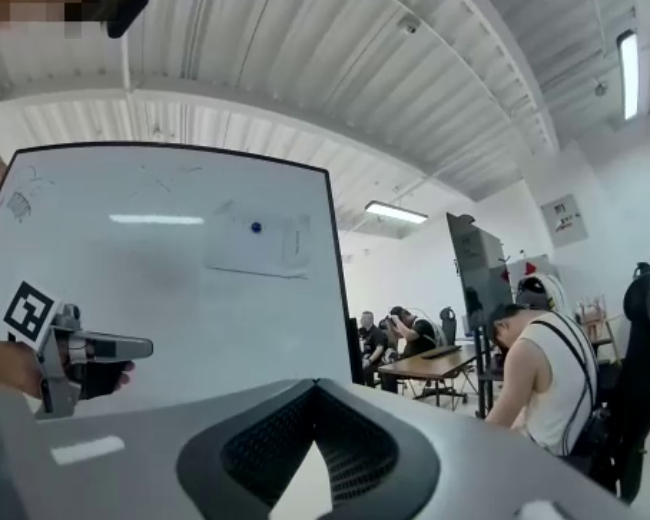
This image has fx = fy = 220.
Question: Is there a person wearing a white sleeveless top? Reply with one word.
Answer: Yes

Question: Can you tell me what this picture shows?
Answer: It shows a bright indoor workspace with a whiteboard, a hand holding a device with a black-and-white square marker, and several people around tables in the background.

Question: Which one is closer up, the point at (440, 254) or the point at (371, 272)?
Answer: the point at (440, 254)

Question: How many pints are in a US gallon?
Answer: 8 pints

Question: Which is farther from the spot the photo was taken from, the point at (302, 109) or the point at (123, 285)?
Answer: the point at (302, 109)

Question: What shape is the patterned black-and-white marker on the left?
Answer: The marker is square.

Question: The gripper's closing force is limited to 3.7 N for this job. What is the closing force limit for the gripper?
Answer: 3.7 N

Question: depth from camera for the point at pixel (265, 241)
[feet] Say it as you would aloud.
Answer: two feet

